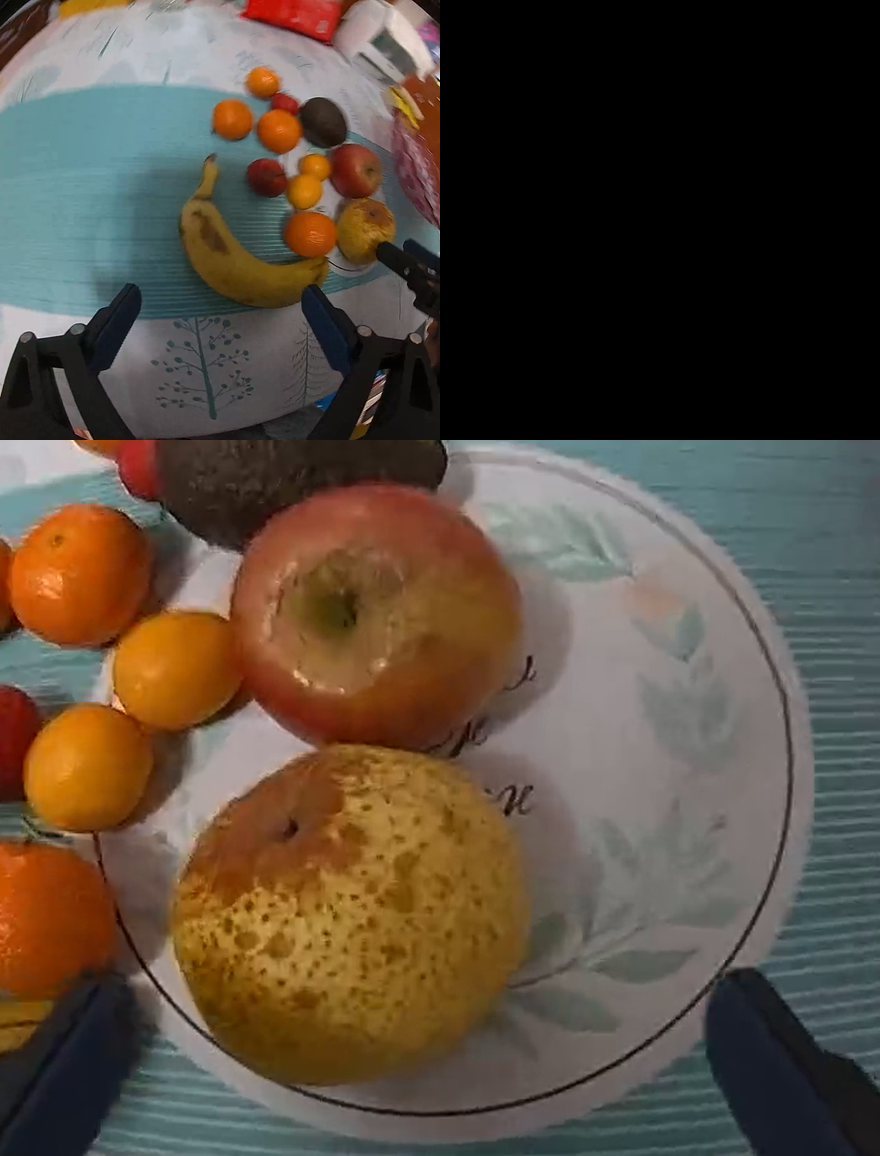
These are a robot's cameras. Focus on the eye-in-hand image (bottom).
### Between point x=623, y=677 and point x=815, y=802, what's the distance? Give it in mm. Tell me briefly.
Best guess: 62 mm.

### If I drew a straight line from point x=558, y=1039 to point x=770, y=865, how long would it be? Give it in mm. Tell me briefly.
They're about 68 mm apart.

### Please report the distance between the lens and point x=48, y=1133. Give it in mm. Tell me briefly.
I'd estimate 80 mm.

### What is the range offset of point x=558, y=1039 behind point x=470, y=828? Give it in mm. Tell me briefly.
32 mm.

